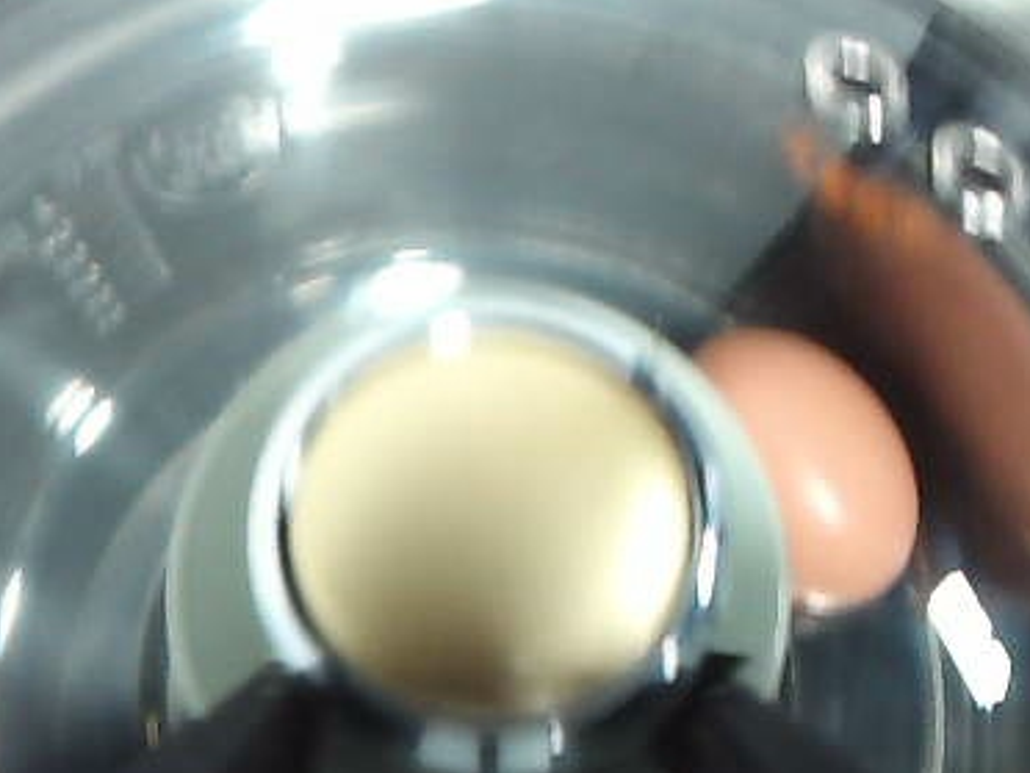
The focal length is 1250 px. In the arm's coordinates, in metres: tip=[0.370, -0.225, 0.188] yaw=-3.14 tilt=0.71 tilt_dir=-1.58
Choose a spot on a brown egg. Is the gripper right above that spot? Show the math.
Brown egg: pixel (812, 472)
Where the gripper would land: (490, 690)
Gap right in the picture ≈ 0.057 m
Gap up in the picture ≈ 0.050 m
Picture right, in the arm's axes = (cos(yaw), sin(yaw)) = (cos(-3.14), sin(-3.14)) = (-1.000, -0.002)
Picture up, in the arm's axes = (-sin(yaw), cos(yaw)) = (0.002, -1.000)
Move = gap right × picture right + gap up × picture up = 0.057 × (-1.000, -0.002) + 0.050 × (0.002, -1.000) = (-0.057, -0.050) m
New position = tip + move = (0.370, -0.225) + (-0.057, -0.050) = (0.313, -0.275) m
Distance to move = √((-0.057)² + (-0.050)²) = 0.076 m
Lined up (within 0.02 m)? 0.076 ≥ 0.02, so no
